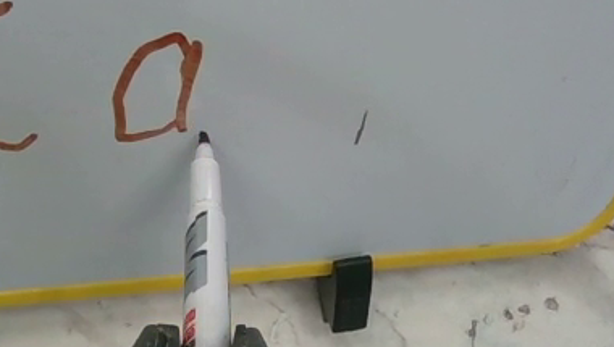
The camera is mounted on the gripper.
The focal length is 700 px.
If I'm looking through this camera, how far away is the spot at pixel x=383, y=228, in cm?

about 23.6 cm

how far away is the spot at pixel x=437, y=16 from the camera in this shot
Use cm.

about 19.9 cm

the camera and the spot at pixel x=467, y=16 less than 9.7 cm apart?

no

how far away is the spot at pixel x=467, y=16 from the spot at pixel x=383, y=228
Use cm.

about 7.2 cm

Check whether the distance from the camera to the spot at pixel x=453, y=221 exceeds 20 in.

no

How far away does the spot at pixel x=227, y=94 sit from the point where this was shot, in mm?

about 196 mm

